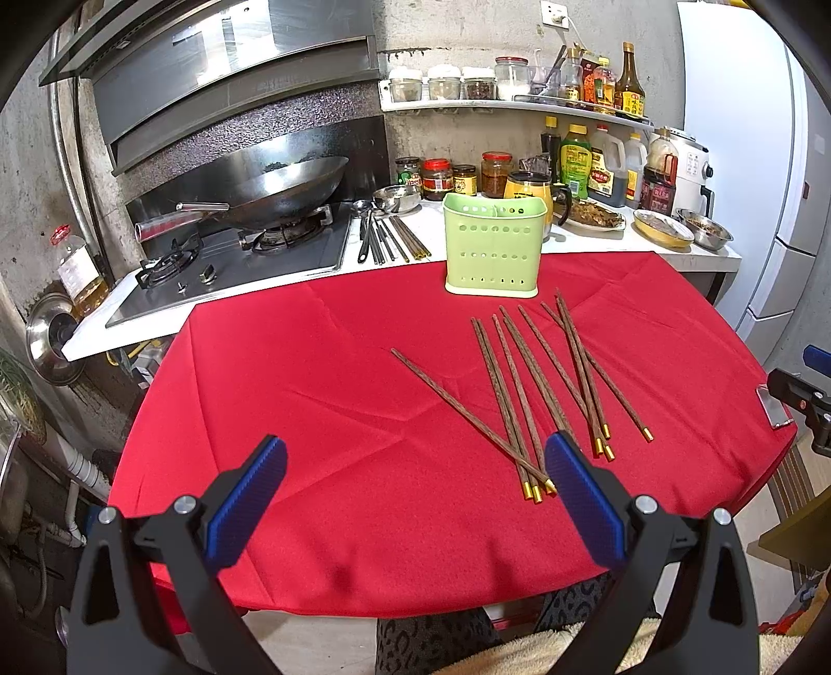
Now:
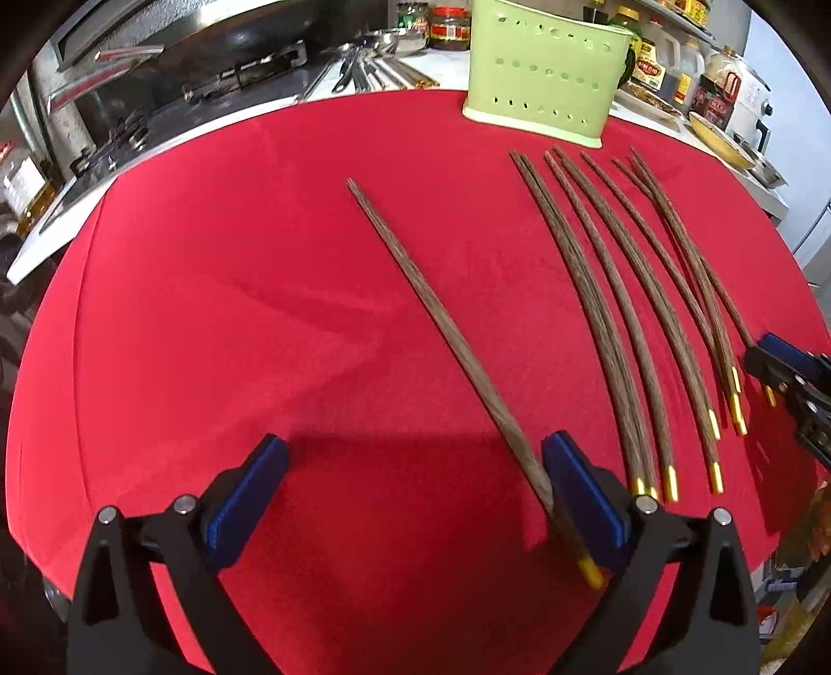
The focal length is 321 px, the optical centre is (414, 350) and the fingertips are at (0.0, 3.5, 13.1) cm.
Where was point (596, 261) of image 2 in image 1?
[512, 383]
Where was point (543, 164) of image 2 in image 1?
[491, 323]
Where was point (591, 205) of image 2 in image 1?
[516, 348]
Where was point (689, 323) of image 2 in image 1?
[571, 405]
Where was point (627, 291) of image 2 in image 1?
[528, 397]
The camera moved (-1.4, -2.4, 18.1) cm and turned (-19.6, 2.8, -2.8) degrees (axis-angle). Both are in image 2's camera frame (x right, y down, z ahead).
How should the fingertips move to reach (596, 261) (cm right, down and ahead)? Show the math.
In image 1: (512, 383)
Lens distortion: too large to triangulate
Estimated depth ≈ 15.8 cm
Right of the camera ≈ 10.4 cm
Down from the camera ≈ -5.1 cm
Offset = (right, down, depth) - fingertips = (10.4, -5.1, 15.8) - (0.0, 3.5, 13.1) = (10.4, -8.6, 2.7) cm
Between the fingers? no
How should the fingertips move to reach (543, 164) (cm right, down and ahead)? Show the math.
In image 1: (491, 323)
Lens distortion: too large to triangulate
Estimated depth ≈ 20.4 cm
Right of the camera ≈ 9.9 cm
Down from the camera ≈ -14.4 cm
Offset = (right, down, depth) - fingertips = (9.9, -14.4, 20.4) - (0.0, 3.5, 13.1) = (9.9, -17.9, 7.3) cm
Between the fingers? no
